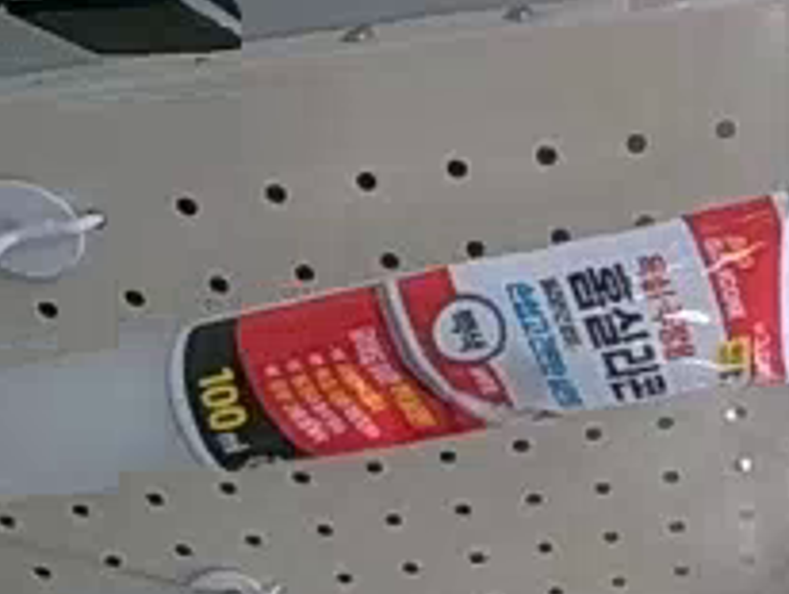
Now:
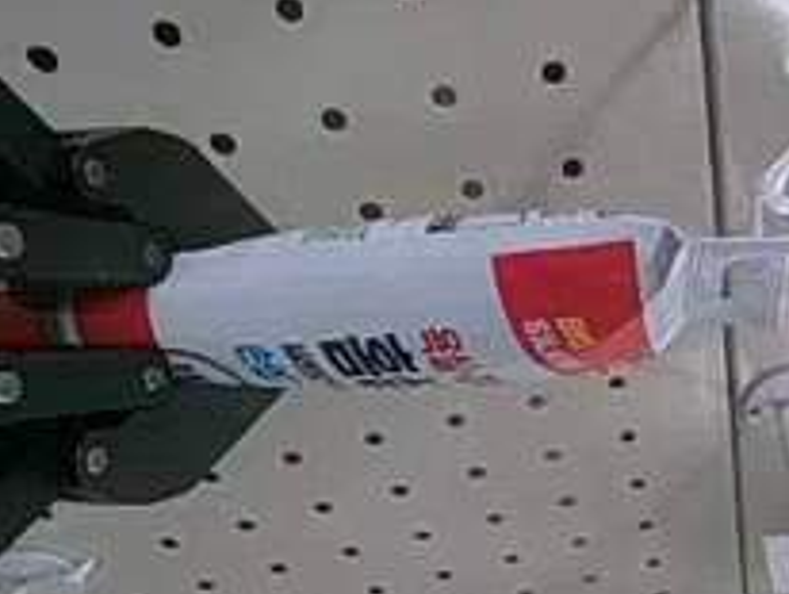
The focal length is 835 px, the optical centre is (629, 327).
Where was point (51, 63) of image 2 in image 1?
[370, 183]
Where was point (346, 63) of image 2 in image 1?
[579, 195]
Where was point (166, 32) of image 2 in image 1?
[457, 166]
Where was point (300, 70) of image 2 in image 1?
[545, 199]
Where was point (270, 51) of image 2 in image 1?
[527, 184]
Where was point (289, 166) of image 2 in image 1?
hidden
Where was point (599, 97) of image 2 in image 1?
hidden
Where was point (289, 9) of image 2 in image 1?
[547, 155]
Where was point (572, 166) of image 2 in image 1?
hidden
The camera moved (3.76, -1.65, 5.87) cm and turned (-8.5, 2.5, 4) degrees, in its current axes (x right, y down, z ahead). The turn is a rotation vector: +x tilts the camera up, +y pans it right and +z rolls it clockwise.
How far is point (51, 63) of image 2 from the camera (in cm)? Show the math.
In image 1: (370, 183)
Lens distortion: small
With the camera's turn undone = (370, 183) rotated by (8.5, -2.5, -4) degrees = (305, 69)
Shift in x = 305 - 51 = 254 px
Pixels from centre = 305 - 629 = -324 px
Depth = (focal length × move right - pixels from centre × move ahead) / shift = (835 × 3.76 - (-324) × 5.87) / 254 = (3139.6 - (-1901.88)) / 254 = 5041.48 / 254 = 19.8 cm
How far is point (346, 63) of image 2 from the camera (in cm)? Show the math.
In image 1: (579, 195)
Lens distortion: small
With the camera's turn undone = (579, 195) rotated by (8.5, -2.5, -4) degrees = (526, 69)
Shift in x = 526 - 346 = 180 px
Pixels from centre = 526 - 629 = -103 px
Depth = (focal length × move right - pixels from centre × move ahead) / shift = (835 × 3.76 - (-103) × 5.87) / 180 = (3139.6 - (-604.61)) / 180 = 3744.21 / 180 = 20.8 cm
